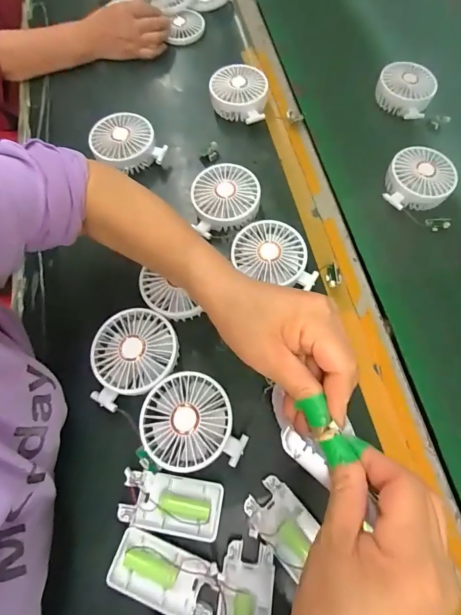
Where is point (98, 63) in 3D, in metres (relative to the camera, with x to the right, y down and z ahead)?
(-0.217, -0.406, 0.561)

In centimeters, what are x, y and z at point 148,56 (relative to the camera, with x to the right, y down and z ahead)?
(-13.7, -42.5, 56.6)

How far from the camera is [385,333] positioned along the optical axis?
16.93 inches

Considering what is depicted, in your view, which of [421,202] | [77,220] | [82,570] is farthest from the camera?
[421,202]

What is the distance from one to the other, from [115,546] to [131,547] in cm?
1.6

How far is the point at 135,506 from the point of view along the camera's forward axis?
0.38 metres

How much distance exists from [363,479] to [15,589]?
230 millimetres

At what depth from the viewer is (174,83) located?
1.888 ft

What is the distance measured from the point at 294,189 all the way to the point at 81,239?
0.999 ft

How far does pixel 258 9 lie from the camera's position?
0.61 metres

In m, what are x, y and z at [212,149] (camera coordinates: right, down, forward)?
(-0.024, -0.231, 0.498)

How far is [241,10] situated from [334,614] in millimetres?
810

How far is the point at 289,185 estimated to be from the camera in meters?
0.50

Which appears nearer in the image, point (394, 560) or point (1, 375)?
point (394, 560)

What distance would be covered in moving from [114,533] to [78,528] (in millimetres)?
34

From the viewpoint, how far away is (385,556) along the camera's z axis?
0.19 m

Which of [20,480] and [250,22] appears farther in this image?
[250,22]

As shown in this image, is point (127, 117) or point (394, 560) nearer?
point (394, 560)

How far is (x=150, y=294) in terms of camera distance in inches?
16.21

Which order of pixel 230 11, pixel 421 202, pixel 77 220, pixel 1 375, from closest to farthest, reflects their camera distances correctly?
pixel 1 375, pixel 77 220, pixel 421 202, pixel 230 11

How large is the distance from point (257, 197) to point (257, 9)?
1.458ft

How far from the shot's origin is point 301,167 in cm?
50.2

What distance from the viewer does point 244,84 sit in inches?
19.51
